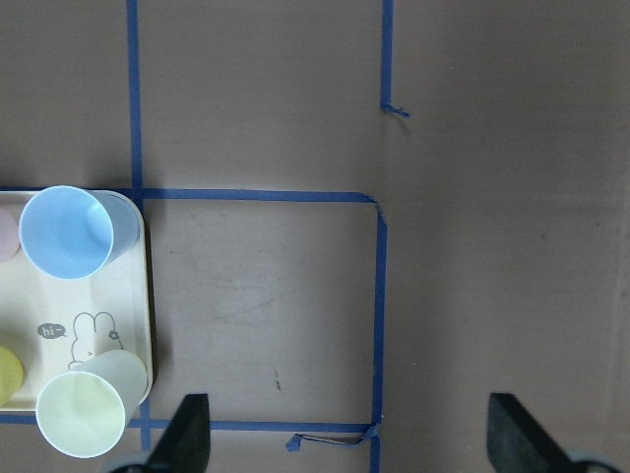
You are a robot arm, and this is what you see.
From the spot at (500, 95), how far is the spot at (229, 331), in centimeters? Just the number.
34.7
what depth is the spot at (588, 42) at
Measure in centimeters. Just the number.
42.2
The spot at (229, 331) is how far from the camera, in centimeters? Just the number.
45.7
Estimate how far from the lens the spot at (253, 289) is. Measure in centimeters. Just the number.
45.1
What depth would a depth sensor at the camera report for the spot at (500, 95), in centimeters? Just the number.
42.8
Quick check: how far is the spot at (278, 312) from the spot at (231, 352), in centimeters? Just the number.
6.2
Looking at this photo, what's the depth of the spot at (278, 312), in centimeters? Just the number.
45.4
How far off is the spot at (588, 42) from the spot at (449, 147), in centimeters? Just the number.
15.9
